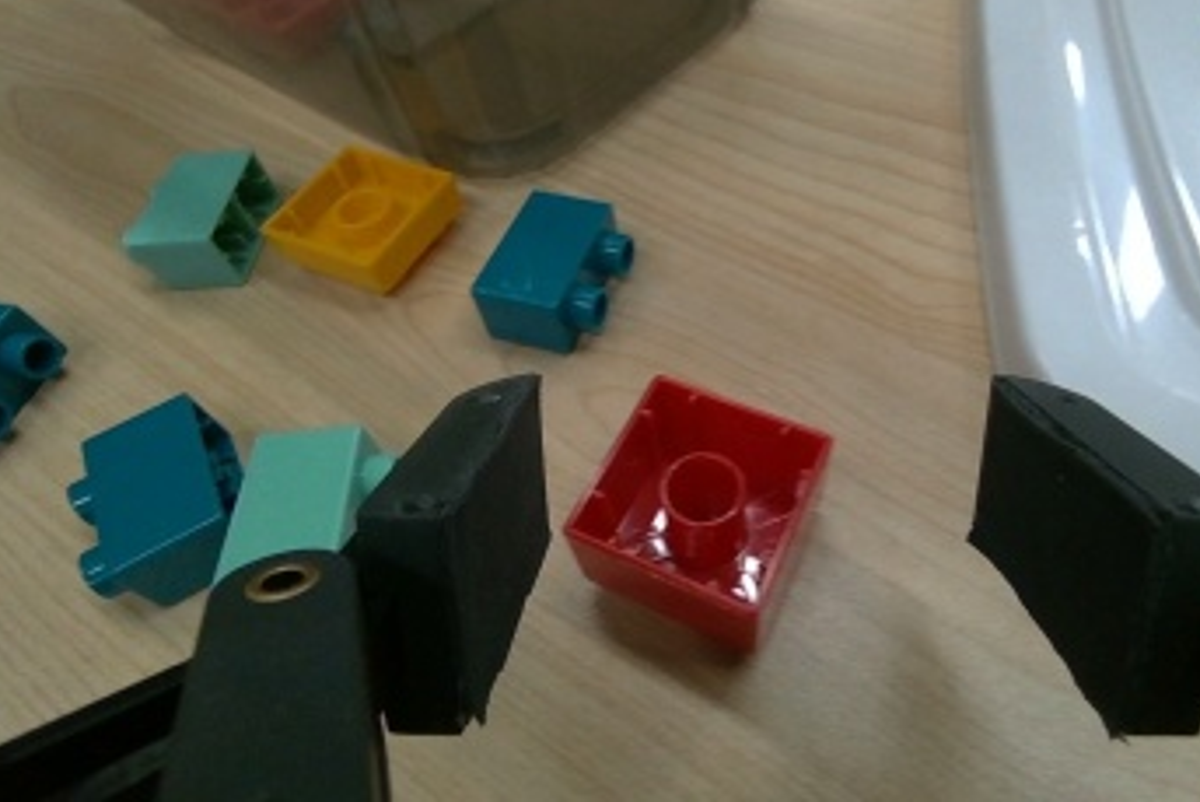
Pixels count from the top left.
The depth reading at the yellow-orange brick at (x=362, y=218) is 17.9 cm.
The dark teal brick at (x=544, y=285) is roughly 2.5 cm across.
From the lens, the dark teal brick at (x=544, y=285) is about 15.2 cm away.
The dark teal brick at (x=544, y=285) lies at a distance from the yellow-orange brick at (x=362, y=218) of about 5.9 cm.
